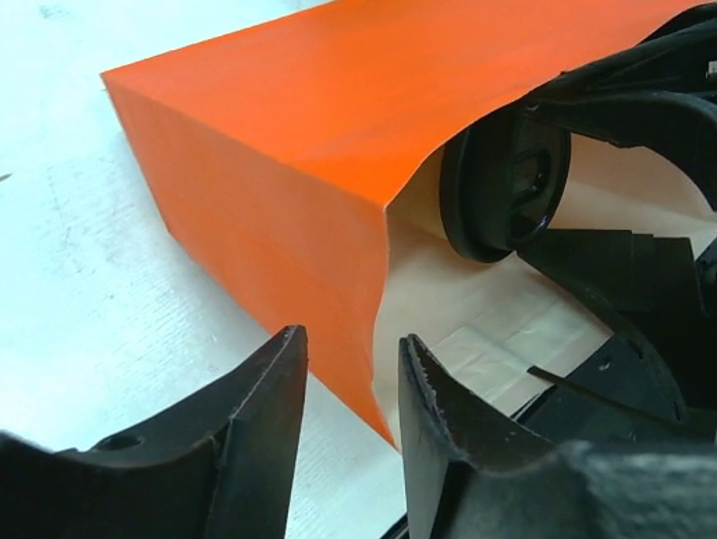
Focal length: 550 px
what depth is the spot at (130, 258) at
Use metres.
Its depth is about 0.369 m.
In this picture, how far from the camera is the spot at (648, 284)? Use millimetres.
Maybe 226 mm.
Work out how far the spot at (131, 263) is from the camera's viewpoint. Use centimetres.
About 36.9 cm.
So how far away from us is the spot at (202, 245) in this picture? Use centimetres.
Somewhere near 29.9 cm.
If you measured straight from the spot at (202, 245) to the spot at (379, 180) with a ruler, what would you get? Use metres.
The distance is about 0.177 m.
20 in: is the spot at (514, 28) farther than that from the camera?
no
